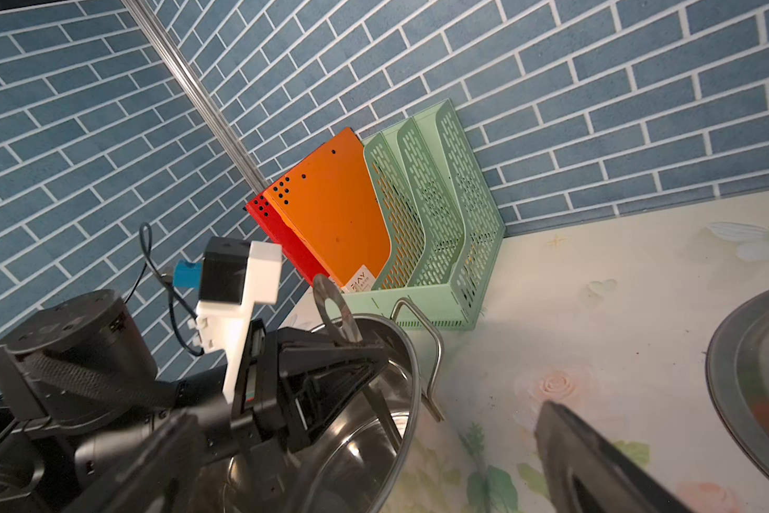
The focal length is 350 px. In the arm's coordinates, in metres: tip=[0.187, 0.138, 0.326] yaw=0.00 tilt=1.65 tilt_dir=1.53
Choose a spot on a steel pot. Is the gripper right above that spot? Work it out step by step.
Steel pot: at (356, 478)
Spot straight below the gripper: below the image
Gap right in the image ≈ 0.007 m
Gap up in the image ≈ -0.025 m, ignoring height (the point only appears above the landing spot because of the viewpoint)
Image right, in the arm's axes = (cos(yaw), sin(yaw)) = (cos(0.00), sin(0.00)) = (1.000, 0.000)
Image up, in the arm's axes = (-sin(yaw), cos(yaw)) = (0.000, 1.000)
Move = gap right · image right + gap up · image up = 0.007 · (1.000, 0.000) + (-0.025) · (0.000, 1.000) = (0.007, -0.025) m
Goal = tip + move = (0.187, 0.138) + (0.007, -0.025) = (0.194, 0.113) m
Length of the move = √(0.007² + (-0.025)²) = 0.026 m
Lined up (within 0.02 m)? 0.026 ≥ 0.02, so no
